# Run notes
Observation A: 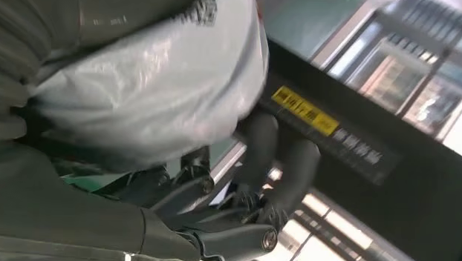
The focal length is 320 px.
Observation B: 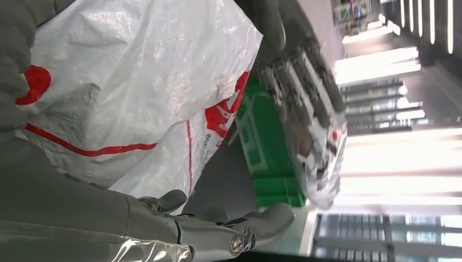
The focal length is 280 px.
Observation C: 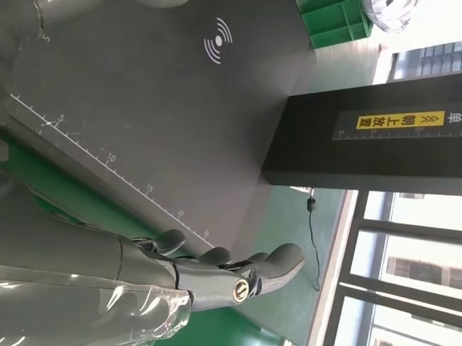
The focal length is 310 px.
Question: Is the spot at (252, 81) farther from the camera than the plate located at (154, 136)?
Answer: Yes

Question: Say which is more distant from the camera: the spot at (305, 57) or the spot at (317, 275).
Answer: The spot at (317, 275)

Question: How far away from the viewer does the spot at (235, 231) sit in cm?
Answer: 40.7 centimeters

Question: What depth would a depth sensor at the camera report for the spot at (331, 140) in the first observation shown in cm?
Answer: 39.9 centimeters

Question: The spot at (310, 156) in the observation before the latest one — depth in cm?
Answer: 41.5 centimeters

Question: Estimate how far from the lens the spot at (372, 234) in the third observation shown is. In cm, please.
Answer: 312.1 centimeters

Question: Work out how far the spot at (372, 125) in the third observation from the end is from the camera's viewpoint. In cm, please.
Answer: 40.0 centimeters

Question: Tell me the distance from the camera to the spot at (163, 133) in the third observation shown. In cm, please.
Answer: 30.4 centimeters

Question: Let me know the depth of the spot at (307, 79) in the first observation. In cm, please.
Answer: 43.7 centimeters

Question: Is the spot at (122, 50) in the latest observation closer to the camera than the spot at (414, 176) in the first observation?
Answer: Yes

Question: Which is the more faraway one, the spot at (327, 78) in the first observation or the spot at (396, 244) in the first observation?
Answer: The spot at (327, 78) in the first observation

